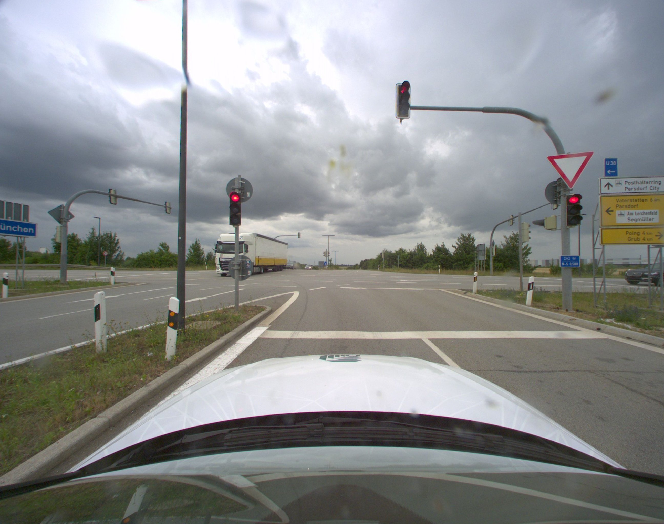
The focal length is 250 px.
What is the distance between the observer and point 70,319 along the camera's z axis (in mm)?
6571

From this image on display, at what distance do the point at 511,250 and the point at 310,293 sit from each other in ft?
114

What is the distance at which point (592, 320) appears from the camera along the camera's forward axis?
5.80 m

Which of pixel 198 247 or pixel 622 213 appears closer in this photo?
pixel 622 213

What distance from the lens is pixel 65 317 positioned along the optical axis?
22.2 feet

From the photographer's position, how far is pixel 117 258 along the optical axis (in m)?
39.6

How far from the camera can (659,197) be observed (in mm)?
8344

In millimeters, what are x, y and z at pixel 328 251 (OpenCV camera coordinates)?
(-1533, -1623, 44099)

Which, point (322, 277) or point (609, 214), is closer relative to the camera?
point (609, 214)

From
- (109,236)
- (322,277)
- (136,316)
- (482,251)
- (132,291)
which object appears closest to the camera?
(136,316)

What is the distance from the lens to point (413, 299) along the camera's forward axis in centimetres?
970

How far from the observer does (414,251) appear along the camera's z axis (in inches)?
1877

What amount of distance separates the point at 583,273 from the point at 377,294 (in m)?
36.7

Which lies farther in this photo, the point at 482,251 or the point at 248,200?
the point at 482,251

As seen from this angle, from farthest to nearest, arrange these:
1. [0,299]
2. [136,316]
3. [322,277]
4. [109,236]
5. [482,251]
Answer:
[109,236]
[482,251]
[322,277]
[0,299]
[136,316]

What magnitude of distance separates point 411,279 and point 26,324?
63.8 ft

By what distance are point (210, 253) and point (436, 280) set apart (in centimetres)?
4063

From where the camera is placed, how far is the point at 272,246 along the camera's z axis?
29.6 m

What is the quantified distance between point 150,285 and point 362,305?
13178 mm

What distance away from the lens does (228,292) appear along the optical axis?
37.9 ft

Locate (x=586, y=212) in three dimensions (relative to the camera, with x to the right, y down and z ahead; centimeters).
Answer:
(882, -167, 876)

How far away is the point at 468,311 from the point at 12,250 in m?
67.4

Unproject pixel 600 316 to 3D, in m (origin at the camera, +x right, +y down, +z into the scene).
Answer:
(6.62, 1.38, 6.24)
